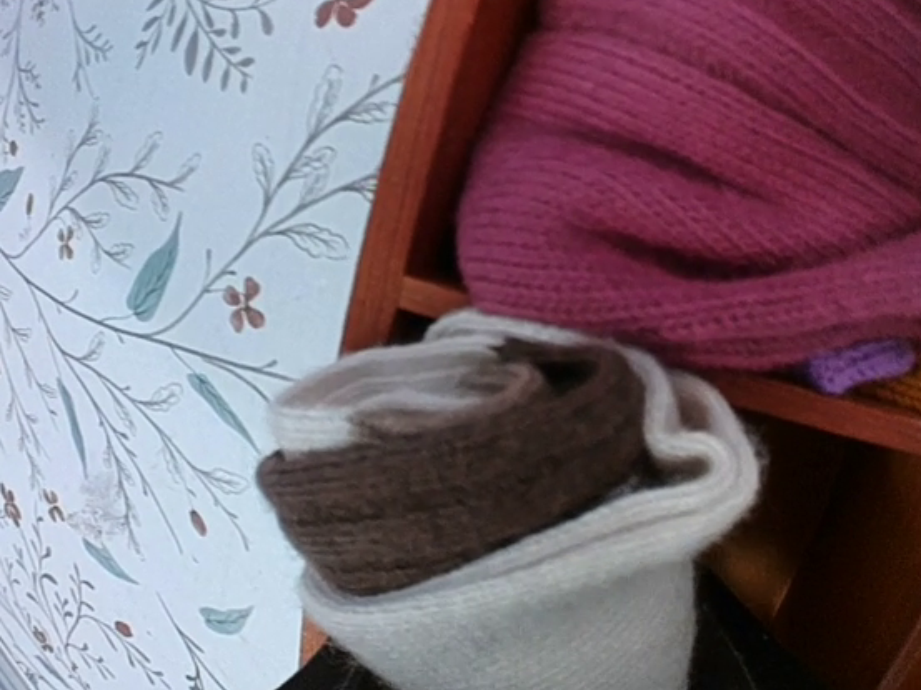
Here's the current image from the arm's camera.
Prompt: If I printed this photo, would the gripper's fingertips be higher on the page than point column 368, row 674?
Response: yes

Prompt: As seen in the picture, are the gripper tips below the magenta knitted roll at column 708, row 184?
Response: yes

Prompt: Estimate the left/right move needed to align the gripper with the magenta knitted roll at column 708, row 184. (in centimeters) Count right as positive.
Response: 1.8

